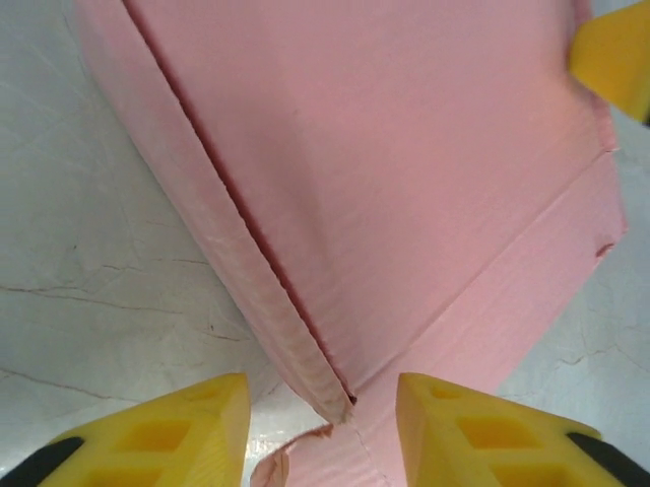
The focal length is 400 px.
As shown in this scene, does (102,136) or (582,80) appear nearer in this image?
(102,136)

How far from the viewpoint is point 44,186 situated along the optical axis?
3.80 inches

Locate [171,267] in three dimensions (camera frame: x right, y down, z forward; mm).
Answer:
(-42, 6, 113)

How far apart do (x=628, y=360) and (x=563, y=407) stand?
3.19 inches

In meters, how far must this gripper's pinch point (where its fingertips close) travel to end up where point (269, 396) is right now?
0.044

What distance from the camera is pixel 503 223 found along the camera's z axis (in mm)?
119

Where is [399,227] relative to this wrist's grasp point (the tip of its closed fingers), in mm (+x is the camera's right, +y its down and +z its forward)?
(19, -39, 6)

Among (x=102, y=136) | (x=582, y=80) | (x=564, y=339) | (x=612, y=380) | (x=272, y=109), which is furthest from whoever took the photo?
(x=612, y=380)

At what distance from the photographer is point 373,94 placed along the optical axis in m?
0.095

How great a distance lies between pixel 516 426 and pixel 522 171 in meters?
0.082

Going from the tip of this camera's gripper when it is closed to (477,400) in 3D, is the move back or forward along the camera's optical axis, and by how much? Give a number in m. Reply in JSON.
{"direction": "back", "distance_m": 0.018}

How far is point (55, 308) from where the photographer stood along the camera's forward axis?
0.099 metres

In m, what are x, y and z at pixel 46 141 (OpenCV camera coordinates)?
(-0.066, -0.025, 0.096)

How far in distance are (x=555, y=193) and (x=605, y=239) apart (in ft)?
0.131

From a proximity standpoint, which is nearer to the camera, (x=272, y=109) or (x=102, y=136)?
(x=272, y=109)

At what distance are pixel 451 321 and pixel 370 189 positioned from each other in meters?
0.044

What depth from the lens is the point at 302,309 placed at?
0.281 ft

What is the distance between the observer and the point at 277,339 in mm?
85

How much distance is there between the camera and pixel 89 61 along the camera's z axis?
0.099 meters

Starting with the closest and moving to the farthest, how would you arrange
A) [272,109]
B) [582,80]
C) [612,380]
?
[272,109] → [582,80] → [612,380]

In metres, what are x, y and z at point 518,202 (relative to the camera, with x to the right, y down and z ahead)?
(0.061, -0.013, 0.122)

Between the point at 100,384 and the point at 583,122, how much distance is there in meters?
0.174

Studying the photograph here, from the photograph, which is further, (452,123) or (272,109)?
(452,123)

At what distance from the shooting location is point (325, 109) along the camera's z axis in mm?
90

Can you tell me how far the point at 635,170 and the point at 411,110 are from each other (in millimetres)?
241

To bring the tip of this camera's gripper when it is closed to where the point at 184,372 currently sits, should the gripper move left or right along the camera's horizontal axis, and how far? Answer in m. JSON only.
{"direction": "left", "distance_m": 0.040}

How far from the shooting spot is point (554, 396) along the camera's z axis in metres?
0.221
